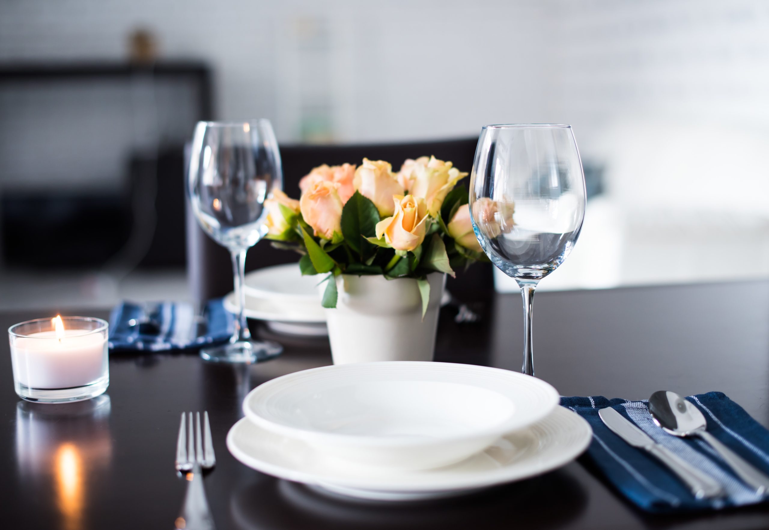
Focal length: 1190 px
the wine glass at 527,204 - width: 9.7 cm
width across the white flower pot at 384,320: 11.0 cm
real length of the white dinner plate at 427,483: 26.0 cm
